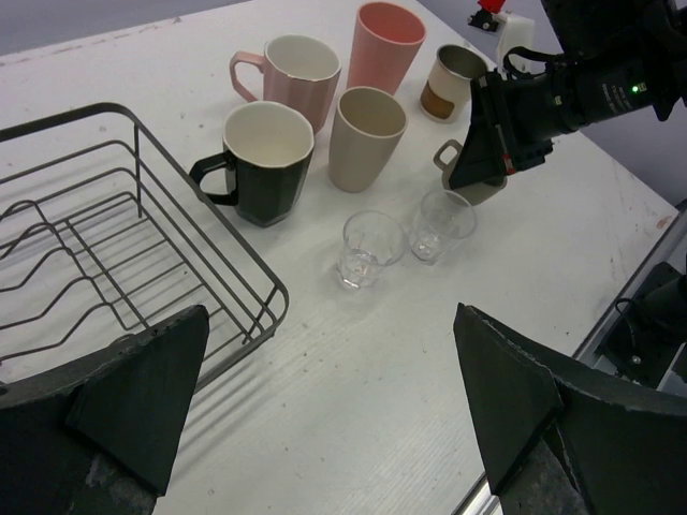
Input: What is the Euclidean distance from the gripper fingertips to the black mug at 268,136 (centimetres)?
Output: Roughly 29.8 centimeters.
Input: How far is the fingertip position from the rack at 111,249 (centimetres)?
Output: Roughly 34.4 centimeters.
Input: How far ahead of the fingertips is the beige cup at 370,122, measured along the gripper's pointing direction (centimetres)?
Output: Roughly 36.3 centimeters.
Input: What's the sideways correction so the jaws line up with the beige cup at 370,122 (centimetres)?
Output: Right by 3.5 centimeters.
